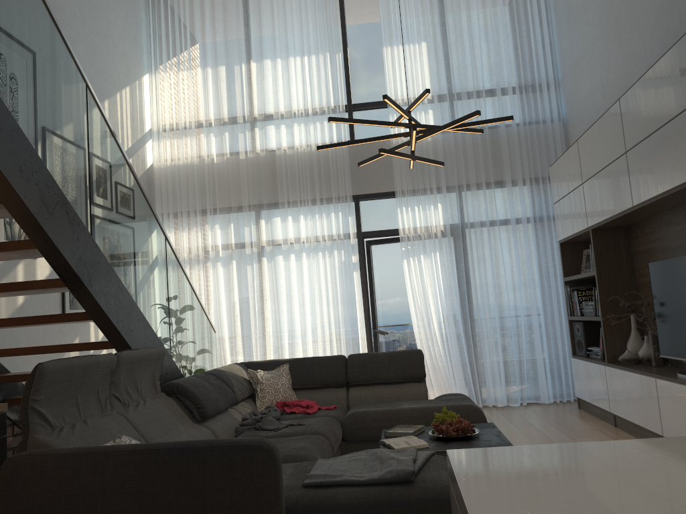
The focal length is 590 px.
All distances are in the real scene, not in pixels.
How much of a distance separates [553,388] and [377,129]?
11.6 feet

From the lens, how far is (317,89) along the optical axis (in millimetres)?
6873

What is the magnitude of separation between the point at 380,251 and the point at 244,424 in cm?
359

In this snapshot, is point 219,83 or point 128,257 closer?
point 128,257

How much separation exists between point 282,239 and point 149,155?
1.92 meters

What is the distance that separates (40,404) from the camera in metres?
2.40

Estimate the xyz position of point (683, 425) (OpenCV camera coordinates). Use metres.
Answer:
(2.11, 1.04, 3.67)

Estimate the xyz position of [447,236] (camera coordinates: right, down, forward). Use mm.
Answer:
(1152, -225, 6528)

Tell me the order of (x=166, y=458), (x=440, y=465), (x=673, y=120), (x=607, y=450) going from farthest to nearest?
(x=673, y=120) > (x=440, y=465) > (x=166, y=458) > (x=607, y=450)

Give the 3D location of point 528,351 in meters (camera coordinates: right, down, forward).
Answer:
(2.03, 1.03, 6.48)

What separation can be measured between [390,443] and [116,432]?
1.43m

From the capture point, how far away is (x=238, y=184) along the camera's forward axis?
696 cm

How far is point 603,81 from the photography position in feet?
17.8

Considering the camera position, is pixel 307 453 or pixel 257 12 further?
pixel 257 12

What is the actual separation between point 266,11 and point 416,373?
4724mm

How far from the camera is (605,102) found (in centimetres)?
542

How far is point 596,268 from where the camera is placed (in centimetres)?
508

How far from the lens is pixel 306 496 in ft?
7.41

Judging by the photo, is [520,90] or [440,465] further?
[520,90]

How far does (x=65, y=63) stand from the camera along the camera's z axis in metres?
3.10

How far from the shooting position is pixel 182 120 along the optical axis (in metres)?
6.98

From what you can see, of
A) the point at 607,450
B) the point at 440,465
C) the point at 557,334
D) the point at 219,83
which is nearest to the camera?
the point at 607,450

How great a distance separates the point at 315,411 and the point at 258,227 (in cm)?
298
